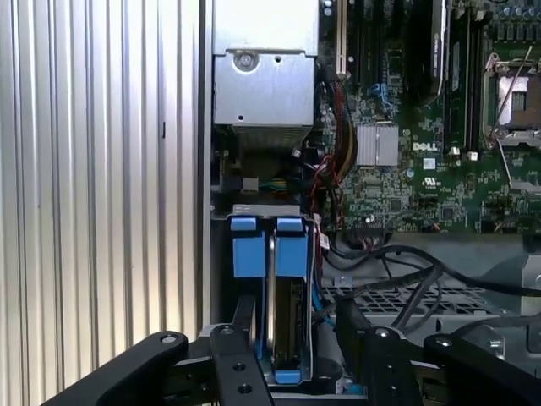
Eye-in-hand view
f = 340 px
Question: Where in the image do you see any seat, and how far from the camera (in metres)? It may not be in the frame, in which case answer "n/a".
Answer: n/a

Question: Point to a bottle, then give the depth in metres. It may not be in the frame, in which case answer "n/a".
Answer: n/a

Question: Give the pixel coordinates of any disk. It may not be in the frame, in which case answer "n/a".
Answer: <287, 326>

